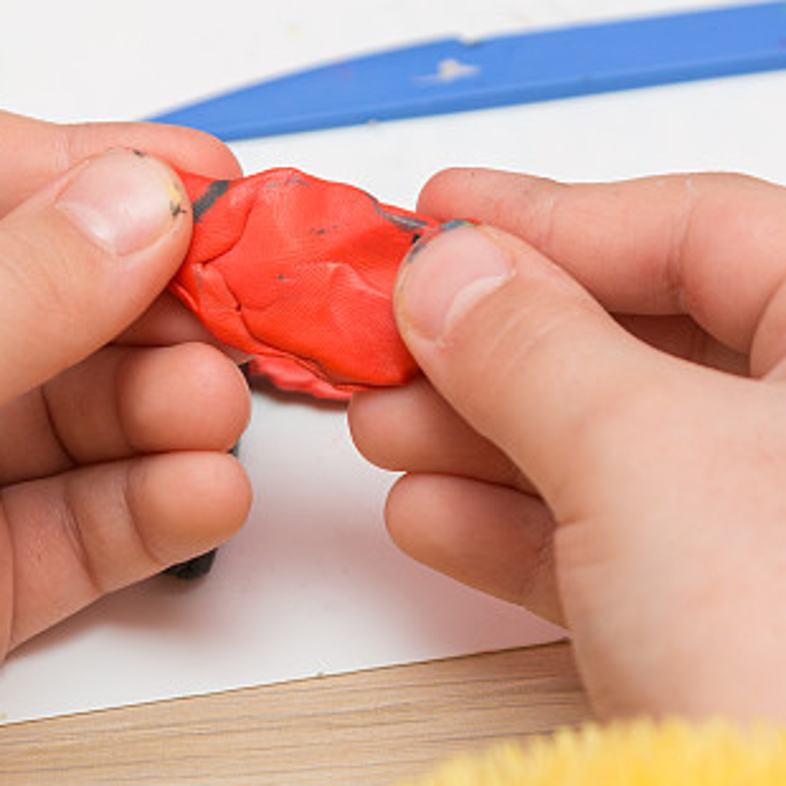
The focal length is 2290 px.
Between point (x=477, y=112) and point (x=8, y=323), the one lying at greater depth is point (x=477, y=112).
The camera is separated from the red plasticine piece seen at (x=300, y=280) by 9 inches.
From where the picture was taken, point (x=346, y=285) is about 9 inches away.
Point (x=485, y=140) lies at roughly 11 inches from the camera.
